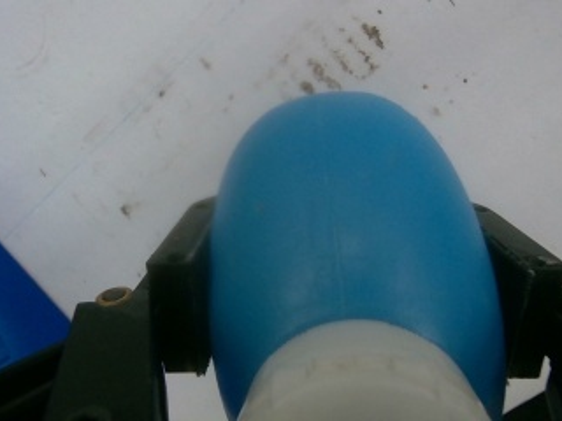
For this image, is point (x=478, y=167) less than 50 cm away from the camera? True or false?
True.
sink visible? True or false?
False.
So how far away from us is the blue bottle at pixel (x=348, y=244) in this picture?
7.0 cm.
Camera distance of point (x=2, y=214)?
25.7 cm.
